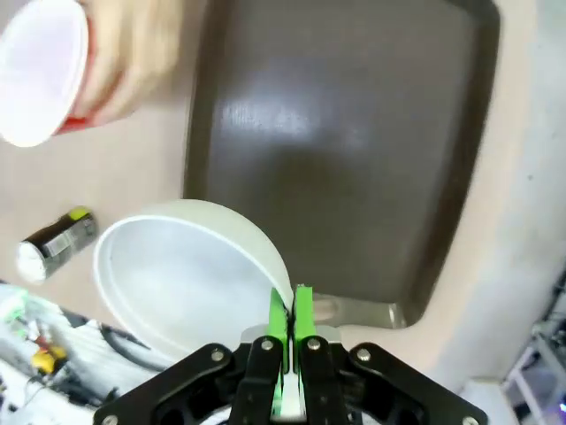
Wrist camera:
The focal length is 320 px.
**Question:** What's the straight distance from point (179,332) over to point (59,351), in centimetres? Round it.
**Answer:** 81

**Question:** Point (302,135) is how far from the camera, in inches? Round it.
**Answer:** 12

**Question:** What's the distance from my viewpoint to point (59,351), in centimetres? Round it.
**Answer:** 68

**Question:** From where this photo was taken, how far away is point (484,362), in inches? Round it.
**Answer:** 61

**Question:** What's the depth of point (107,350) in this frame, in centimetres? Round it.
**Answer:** 66

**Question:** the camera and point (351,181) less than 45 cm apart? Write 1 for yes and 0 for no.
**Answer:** 1

